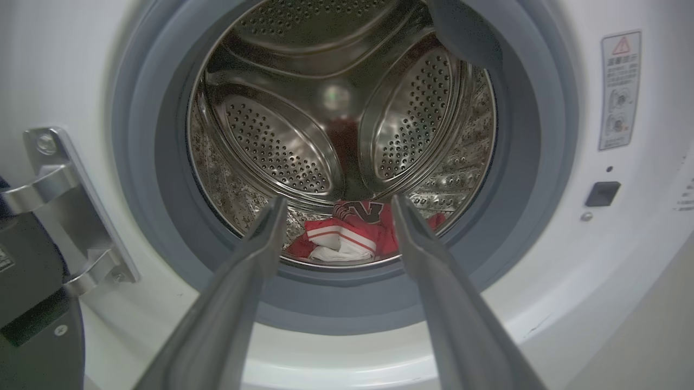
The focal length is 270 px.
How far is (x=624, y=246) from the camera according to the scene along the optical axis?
21.9cm

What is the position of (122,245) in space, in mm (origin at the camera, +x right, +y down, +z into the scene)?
(-186, 49, 218)

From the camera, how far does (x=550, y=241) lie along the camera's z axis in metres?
0.235

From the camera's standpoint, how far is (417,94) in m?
0.554

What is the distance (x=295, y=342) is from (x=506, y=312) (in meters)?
0.231

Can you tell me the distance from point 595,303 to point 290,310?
0.984 ft

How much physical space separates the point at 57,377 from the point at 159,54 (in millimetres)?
238

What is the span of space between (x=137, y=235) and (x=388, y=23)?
491mm

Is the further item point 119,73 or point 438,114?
point 438,114

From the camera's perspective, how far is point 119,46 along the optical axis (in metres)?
0.149

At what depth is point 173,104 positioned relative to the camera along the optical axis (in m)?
0.199

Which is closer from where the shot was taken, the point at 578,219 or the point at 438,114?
the point at 578,219

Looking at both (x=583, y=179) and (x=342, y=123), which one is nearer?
(x=583, y=179)

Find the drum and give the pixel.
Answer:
(270, 147)

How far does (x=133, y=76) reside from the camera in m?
0.156

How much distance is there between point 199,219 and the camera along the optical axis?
0.847ft

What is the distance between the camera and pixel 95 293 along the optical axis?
0.228 m

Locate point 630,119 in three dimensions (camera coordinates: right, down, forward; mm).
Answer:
(202, -48, 180)
